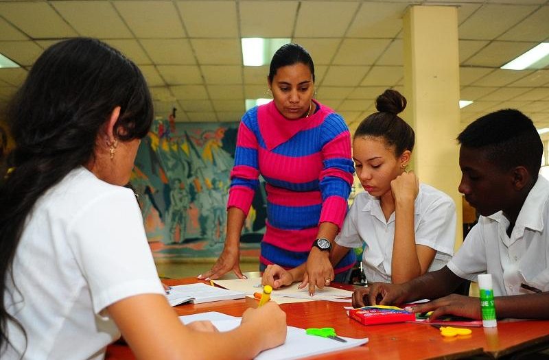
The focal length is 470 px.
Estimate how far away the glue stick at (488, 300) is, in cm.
95.6
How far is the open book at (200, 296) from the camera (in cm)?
139.8
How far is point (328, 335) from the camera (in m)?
0.910
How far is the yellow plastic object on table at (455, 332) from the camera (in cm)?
89.3
